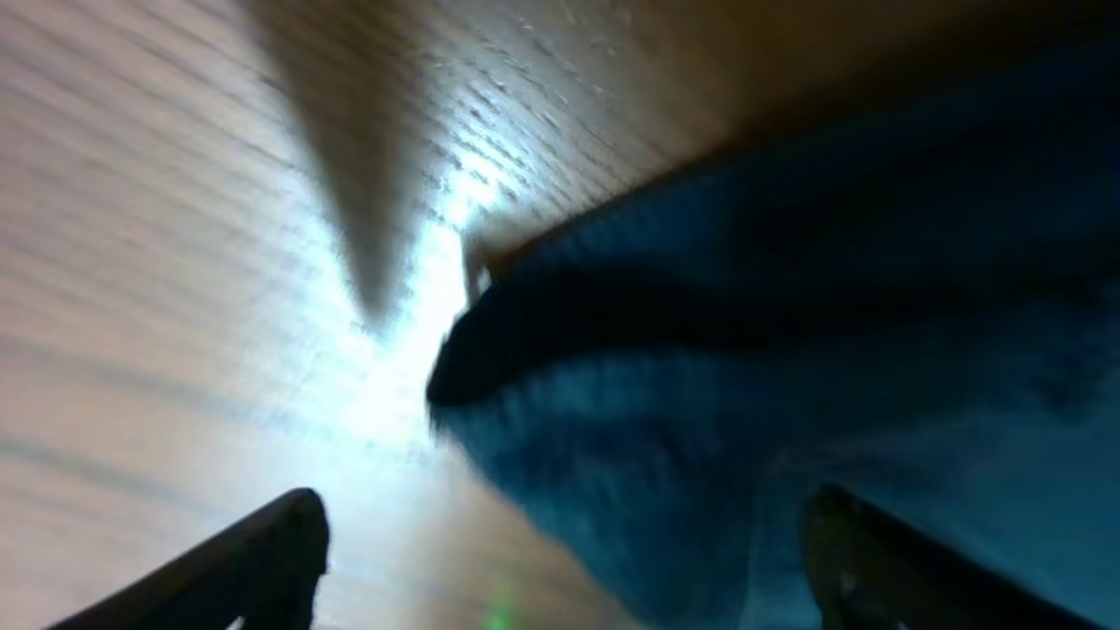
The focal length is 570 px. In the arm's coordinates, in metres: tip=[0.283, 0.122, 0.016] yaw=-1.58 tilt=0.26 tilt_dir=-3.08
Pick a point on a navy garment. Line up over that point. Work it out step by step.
Navy garment: pixel (826, 315)
Going straight down, the gripper lands at: (557, 385)
Offset right in the picture ≈ 0.049 m
Offset up in the picture ≈ 0.020 m
Picture right, in the arm's axes = (cos(yaw), sin(yaw)) = (cos(-1.58), sin(-1.58)) = (-0.009, -1.000)
Picture up, in the arm's axes = (-sin(yaw), cos(yaw)) = (1.000, -0.009)
Move = offset right × picture right + offset up × picture up = 0.049 × (-0.009, -1.000) + 0.020 × (1.000, -0.009) = (0.020, -0.049) m
Goal = tip + move = (0.283, 0.122) + (0.020, -0.049) = (0.303, 0.073) m
Length of the move = √(0.020² + (-0.049)²) = 0.053 m
Lined up to begin with (within 0.02 m)? 0.053 ≥ 0.02, so no
